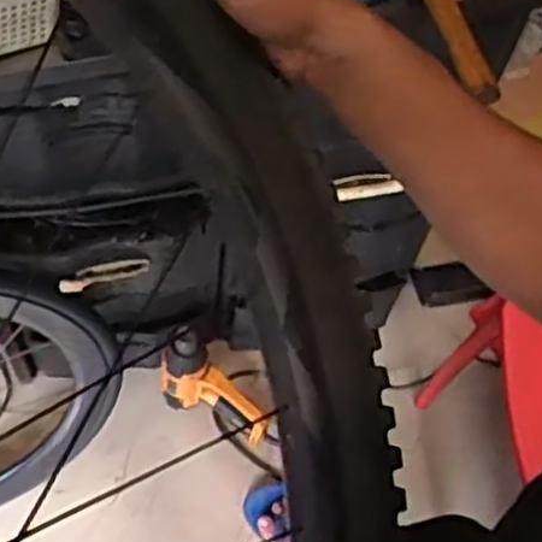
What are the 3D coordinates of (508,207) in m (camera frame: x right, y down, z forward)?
(0.130, -0.036, 0.476)

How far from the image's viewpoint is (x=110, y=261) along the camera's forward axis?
1.049 meters

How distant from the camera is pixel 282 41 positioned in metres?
0.433

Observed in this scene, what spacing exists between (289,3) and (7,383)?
1207 mm

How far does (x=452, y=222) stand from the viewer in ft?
1.597

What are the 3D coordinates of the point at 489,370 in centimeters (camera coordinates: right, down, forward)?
(38.1, 17.1, 155.7)

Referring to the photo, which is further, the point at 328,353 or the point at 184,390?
the point at 184,390

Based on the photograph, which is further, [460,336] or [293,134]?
[460,336]

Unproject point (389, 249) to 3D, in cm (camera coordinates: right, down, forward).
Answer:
(18.6, -3.6, 135.7)

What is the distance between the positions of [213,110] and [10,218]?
65.0 centimetres

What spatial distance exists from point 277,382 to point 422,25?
0.581 m

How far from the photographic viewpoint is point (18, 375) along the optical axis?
57.64 inches

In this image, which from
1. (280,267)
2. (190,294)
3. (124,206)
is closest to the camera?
(280,267)

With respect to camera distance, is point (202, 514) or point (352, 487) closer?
point (352, 487)

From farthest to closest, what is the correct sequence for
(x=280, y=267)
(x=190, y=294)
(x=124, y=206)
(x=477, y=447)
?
(x=477, y=447) > (x=190, y=294) > (x=124, y=206) > (x=280, y=267)

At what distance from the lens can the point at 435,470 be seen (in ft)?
4.978

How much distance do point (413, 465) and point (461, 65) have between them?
901mm

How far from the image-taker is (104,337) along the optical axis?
115.2 cm

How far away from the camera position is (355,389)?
1.656 ft

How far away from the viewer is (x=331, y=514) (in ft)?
1.587

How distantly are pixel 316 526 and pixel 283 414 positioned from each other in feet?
0.202

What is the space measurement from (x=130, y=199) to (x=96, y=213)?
4.7 cm

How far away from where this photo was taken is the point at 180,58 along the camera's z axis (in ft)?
1.357
